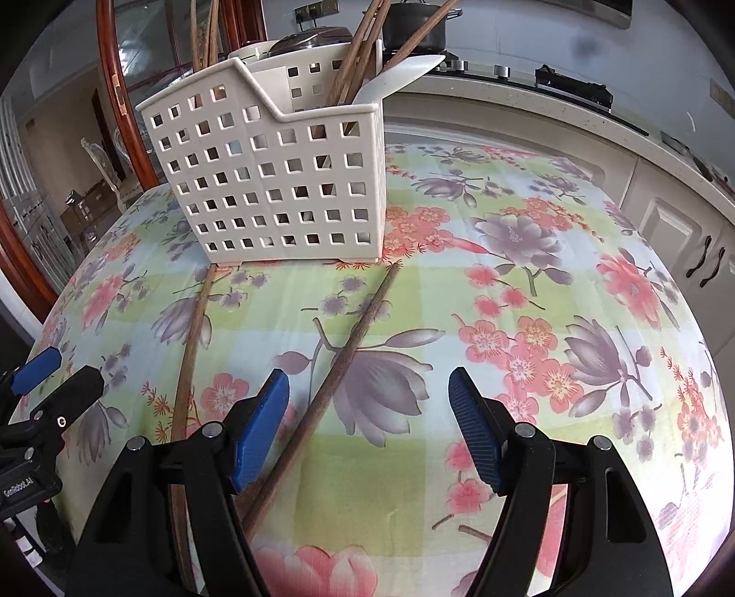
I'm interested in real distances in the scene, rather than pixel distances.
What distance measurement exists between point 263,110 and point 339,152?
0.047m

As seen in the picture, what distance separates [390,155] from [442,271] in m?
0.227

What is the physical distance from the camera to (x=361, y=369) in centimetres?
14.6

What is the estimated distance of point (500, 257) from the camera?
19.4 centimetres

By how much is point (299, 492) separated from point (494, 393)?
10.6 centimetres

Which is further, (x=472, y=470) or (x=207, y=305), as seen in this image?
(x=207, y=305)

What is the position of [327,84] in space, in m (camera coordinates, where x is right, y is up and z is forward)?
(-0.030, 0.159, 0.159)

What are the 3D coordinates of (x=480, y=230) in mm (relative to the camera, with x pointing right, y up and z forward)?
(92, 61, 217)

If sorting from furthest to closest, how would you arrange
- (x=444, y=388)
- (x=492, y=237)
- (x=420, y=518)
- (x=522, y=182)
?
1. (x=522, y=182)
2. (x=492, y=237)
3. (x=444, y=388)
4. (x=420, y=518)

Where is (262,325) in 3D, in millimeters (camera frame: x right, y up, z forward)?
(-67, -14, 169)

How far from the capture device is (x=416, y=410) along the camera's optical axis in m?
0.129

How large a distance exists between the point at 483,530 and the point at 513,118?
1.981 feet

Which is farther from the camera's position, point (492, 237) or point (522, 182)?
point (522, 182)

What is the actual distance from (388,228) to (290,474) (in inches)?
7.42

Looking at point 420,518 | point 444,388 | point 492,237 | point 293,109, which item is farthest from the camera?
point 492,237

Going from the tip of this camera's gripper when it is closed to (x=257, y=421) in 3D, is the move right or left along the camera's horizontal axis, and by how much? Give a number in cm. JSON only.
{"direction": "left", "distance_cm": 3.8}

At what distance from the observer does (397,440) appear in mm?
120

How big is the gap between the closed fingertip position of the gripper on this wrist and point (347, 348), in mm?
29

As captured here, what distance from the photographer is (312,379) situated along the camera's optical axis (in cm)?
14.4

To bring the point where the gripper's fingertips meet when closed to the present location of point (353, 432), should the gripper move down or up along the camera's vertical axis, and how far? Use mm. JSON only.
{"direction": "down", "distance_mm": 24}

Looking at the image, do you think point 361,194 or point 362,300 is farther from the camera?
point 362,300

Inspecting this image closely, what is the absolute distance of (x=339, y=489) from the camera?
0.106 m

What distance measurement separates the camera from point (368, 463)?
114 mm

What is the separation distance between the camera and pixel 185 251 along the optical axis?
23.7cm

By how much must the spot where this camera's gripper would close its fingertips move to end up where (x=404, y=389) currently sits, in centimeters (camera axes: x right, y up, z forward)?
(1.6, -0.6, 0.8)

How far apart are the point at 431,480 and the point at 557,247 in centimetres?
20.5

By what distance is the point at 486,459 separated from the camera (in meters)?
0.072
